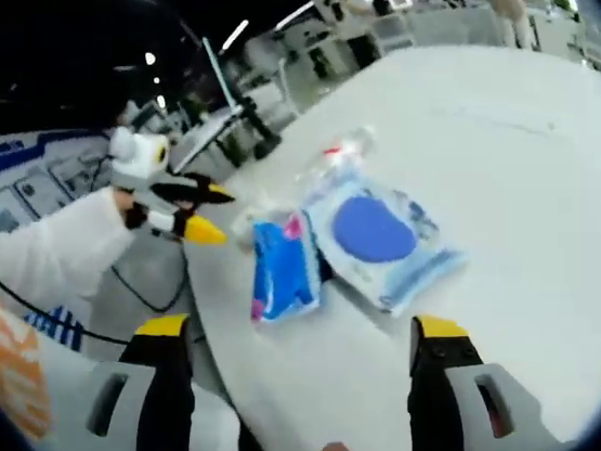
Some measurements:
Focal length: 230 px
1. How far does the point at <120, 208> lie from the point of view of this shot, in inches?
Around 9.2in.
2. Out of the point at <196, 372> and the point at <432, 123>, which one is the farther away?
The point at <432, 123> is deeper.
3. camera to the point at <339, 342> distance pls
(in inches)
About 8.3in.
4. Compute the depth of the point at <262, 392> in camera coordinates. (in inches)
The depth is 8.0in.
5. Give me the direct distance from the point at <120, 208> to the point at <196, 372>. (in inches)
Approximately 10.1in.
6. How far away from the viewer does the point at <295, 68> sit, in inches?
Around 144.2in.
